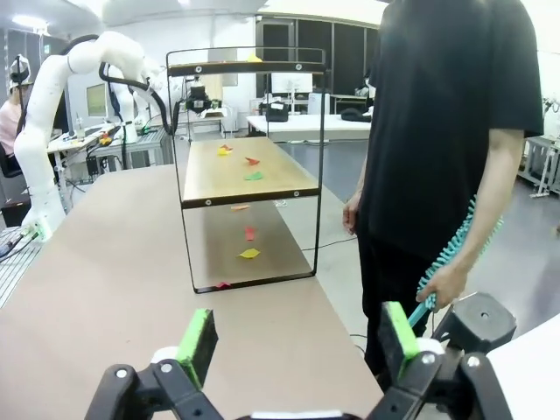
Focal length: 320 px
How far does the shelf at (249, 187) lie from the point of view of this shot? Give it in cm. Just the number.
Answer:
44.8
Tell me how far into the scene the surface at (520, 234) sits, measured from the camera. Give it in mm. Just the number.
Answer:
2078
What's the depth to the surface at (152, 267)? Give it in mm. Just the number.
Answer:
576
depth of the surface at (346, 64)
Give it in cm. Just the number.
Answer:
395.2
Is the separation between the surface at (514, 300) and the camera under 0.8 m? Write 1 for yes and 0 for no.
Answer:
0
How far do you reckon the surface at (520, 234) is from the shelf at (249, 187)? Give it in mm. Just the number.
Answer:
2668
